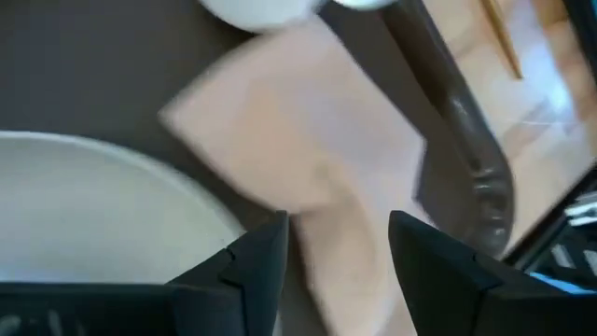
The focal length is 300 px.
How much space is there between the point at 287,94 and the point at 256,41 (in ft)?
0.122

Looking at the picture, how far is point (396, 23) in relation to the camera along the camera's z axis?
0.727 ft

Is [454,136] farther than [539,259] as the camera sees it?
No

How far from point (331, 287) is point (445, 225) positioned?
0.365ft

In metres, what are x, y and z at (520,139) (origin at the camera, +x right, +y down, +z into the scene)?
(0.201, -0.029, 0.274)

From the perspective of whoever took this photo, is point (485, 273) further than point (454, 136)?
No

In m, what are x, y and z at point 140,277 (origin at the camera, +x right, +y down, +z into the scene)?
(-0.091, 0.060, 0.170)

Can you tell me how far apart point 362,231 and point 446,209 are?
87mm

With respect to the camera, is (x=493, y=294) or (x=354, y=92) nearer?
(x=493, y=294)

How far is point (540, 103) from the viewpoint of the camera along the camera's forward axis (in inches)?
11.09

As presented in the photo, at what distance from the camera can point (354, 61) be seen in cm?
20.8

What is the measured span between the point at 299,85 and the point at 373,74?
0.059 meters

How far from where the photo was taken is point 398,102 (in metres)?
0.224

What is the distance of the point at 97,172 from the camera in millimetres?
154

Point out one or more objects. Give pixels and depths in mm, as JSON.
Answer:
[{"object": "napkin", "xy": [308, 159], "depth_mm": 194}, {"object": "plate", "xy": [104, 215], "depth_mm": 161}]

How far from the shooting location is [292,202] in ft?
0.632

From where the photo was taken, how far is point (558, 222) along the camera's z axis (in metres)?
0.282

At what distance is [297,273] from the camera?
201 millimetres
